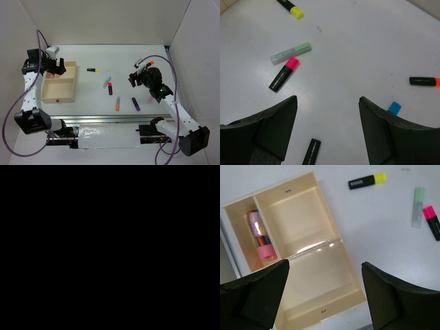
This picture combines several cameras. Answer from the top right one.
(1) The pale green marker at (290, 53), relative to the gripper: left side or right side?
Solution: Left.
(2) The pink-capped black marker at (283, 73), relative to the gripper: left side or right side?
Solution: Left.
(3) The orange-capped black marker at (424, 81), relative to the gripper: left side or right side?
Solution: Right.
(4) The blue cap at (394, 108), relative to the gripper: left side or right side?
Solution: Right.
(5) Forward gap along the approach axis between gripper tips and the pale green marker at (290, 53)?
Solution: 22.1 centimetres.
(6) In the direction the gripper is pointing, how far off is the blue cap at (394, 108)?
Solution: 9.7 centimetres.
